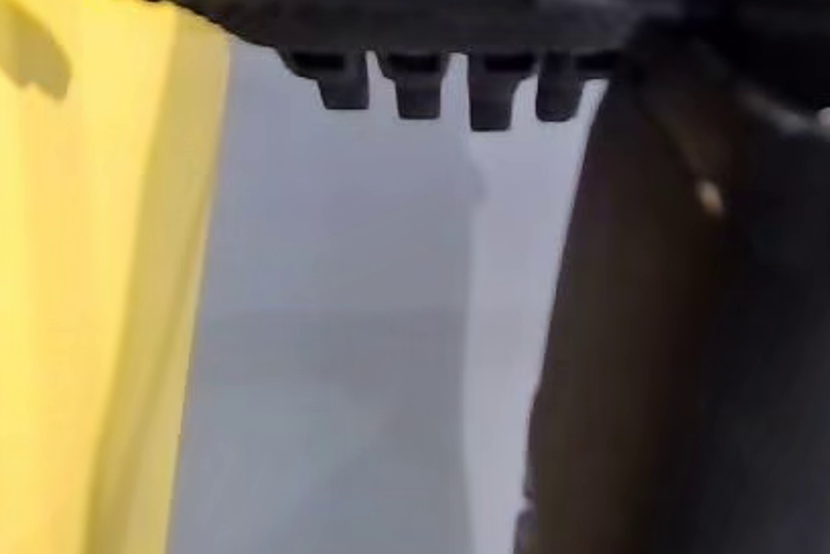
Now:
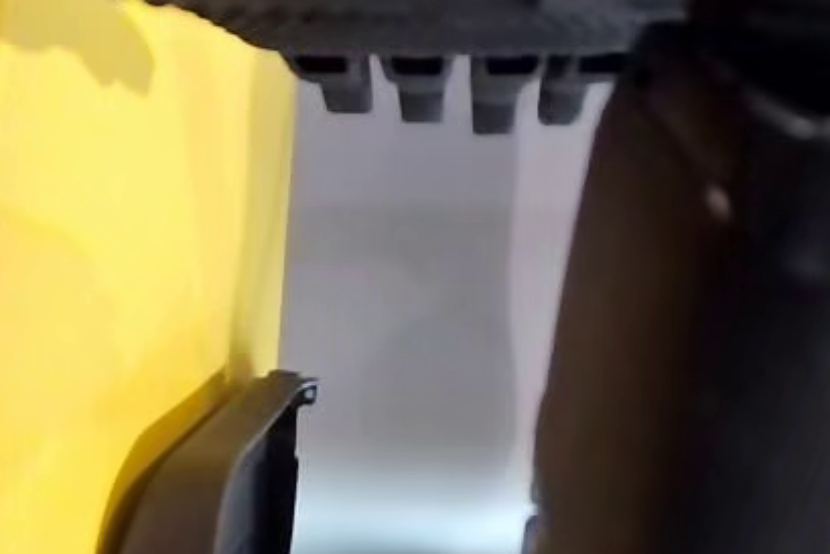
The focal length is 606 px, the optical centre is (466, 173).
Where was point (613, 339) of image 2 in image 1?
on the gripper
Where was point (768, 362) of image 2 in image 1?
on the gripper
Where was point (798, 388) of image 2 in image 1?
on the gripper
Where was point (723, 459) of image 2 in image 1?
on the gripper
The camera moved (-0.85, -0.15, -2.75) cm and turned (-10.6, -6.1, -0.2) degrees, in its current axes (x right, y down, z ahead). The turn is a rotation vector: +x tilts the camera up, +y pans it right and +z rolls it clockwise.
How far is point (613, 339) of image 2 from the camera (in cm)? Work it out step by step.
Match in image 1: it moves with the camera, so can't triangulate
Depth by eye ≈ 5.4 cm
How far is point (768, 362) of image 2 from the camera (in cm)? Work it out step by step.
Match in image 1: it moves with the camera, so can't triangulate
Depth by eye ≈ 4.2 cm
